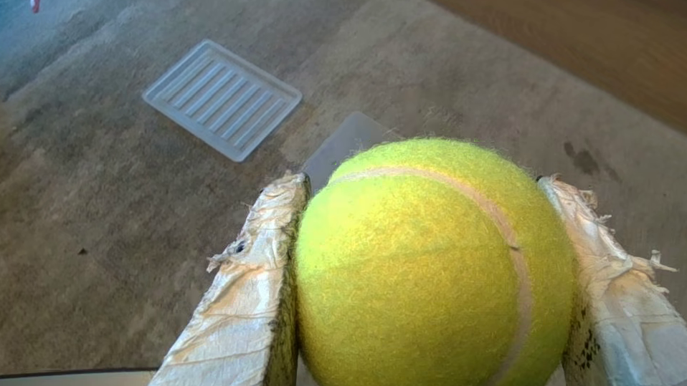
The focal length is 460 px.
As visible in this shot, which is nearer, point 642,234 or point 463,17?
point 642,234

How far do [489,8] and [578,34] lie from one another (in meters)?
0.189

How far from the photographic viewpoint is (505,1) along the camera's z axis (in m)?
0.965

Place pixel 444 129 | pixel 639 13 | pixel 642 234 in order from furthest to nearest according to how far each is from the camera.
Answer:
pixel 639 13
pixel 444 129
pixel 642 234

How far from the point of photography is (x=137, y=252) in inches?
31.13

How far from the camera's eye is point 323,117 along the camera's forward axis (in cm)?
87.2

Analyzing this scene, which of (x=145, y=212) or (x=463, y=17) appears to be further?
(x=463, y=17)

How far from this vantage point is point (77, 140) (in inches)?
36.23

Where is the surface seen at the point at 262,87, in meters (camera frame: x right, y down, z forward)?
(-0.155, -0.205, 0.922)

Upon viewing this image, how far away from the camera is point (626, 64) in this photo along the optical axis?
0.854m

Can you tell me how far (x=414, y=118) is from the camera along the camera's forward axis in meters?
0.845

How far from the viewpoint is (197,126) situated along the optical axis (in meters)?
0.898

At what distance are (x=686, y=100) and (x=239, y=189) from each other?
2.721 ft

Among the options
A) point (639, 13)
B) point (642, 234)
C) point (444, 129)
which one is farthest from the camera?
point (639, 13)

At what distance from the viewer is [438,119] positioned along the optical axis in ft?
2.750

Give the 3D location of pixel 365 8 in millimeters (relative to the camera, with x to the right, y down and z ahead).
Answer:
(48, -391, 996)

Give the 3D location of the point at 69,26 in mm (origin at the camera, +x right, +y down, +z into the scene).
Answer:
(-598, -365, 1080)

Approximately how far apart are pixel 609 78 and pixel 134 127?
0.909m

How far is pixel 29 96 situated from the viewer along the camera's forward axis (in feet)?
3.253

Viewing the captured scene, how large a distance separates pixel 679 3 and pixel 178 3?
107.1 centimetres

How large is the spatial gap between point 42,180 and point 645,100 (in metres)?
1.117

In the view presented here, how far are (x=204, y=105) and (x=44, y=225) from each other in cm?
34.7
